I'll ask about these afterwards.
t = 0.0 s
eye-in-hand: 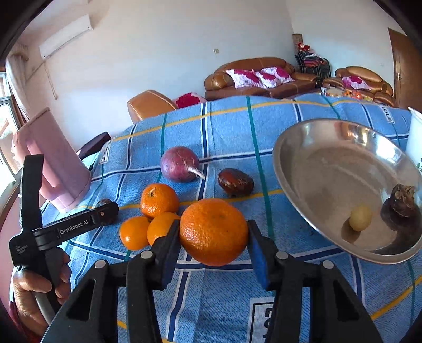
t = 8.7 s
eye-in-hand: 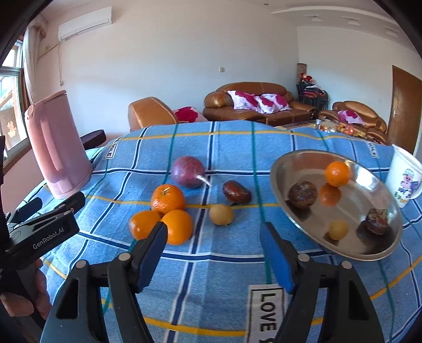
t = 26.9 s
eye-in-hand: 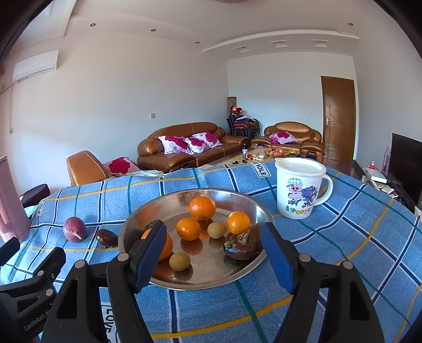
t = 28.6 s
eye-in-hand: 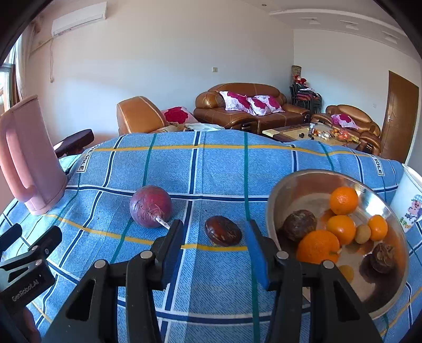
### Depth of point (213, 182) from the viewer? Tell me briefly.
The camera sees point (213, 182) at a depth of 0.24 m.

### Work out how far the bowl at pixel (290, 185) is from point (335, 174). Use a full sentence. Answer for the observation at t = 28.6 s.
A string stretched from the bowl at pixel (290, 185) to point (335, 174) would measure 0.10 m.

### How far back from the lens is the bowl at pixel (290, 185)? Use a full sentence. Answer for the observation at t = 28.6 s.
The photo places the bowl at pixel (290, 185) at a depth of 0.20 m.

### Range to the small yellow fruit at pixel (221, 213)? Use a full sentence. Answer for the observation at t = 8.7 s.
The depth of the small yellow fruit at pixel (221, 213) is 0.19 m.

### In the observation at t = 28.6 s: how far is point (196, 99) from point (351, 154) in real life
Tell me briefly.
The distance of point (351, 154) from point (196, 99) is about 2.55 m.

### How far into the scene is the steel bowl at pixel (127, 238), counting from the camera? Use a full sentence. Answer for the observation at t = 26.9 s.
Looking through the camera, the steel bowl at pixel (127, 238) is about 0.21 m away.

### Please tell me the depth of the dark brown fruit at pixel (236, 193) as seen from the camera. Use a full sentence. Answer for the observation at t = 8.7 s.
Measured from the camera, the dark brown fruit at pixel (236, 193) is 0.20 m away.

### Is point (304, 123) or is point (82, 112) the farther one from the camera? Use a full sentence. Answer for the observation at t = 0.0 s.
Between point (304, 123) and point (82, 112), the more distant from the lens is point (82, 112).

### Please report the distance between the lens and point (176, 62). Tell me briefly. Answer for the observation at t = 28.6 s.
Point (176, 62) sits 1.88 m from the camera.

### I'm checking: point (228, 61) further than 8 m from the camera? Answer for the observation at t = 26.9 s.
nope

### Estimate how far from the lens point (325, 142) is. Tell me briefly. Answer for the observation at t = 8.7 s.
The distance from the camera to point (325, 142) is 0.27 m.

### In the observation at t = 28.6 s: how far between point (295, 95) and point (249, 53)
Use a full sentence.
A string stretched from point (295, 95) to point (249, 53) would measure 1.49 m.

